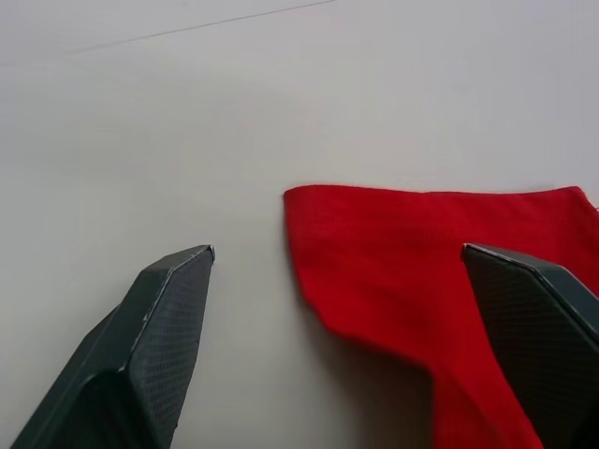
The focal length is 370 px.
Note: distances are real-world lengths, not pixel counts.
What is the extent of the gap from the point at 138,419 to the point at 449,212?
106 mm

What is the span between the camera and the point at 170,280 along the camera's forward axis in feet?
0.233

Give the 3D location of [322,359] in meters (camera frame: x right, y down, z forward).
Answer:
(0.006, 0.035, 0.096)

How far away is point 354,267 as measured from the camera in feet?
0.356

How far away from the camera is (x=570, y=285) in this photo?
66mm

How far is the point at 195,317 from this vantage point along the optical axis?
0.082m

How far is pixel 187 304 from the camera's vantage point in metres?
0.078

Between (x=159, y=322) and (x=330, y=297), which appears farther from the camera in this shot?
(x=330, y=297)

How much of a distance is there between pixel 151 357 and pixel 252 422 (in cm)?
3.6

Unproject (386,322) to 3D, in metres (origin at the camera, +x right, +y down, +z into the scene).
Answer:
(0.024, 0.027, 0.101)

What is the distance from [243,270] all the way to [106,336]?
47mm

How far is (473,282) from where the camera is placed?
9.2 cm

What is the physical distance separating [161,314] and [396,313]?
64 mm

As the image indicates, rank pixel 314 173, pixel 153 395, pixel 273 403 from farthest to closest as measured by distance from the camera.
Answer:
pixel 314 173
pixel 273 403
pixel 153 395

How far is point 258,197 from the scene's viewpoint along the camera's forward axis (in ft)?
0.381

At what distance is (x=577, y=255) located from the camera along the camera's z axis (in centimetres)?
12.6

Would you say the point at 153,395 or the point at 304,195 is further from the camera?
the point at 304,195

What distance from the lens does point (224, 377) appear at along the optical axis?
89 millimetres

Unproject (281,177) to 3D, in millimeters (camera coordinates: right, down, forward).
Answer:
(-6, -15, 121)

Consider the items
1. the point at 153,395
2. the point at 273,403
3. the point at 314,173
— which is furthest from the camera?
the point at 314,173

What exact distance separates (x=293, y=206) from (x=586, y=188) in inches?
4.81

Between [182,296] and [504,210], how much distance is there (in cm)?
11.2

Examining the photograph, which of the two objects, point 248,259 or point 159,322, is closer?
point 159,322
